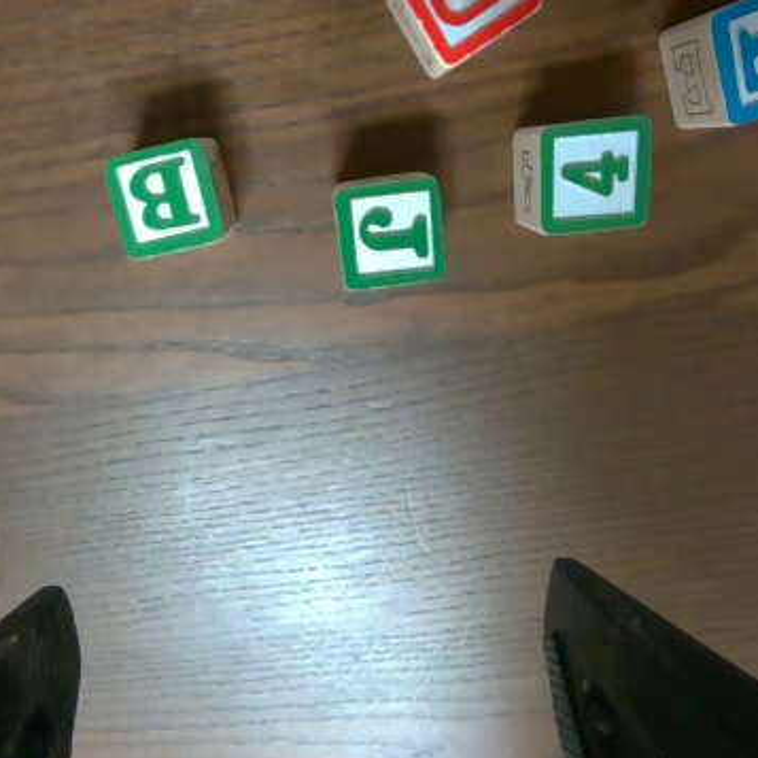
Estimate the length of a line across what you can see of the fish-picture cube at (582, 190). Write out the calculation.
Real size: about 3.0 cm
Opposite edges: (582, 122), (582, 232)
Size in pixels = 232 - 122 = 110 px
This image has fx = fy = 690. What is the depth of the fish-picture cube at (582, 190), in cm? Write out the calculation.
Depth = focal length * real size / size in pixels = 690 * 3.0 / 110 = 18.8 cm
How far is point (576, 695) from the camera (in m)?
0.085
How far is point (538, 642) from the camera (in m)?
0.279
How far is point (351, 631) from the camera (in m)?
0.282
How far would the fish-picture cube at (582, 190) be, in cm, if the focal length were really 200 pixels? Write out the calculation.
Depth = focal length * real size / size in pixels = 200 * 3.0 / 110 = 5.5 cm
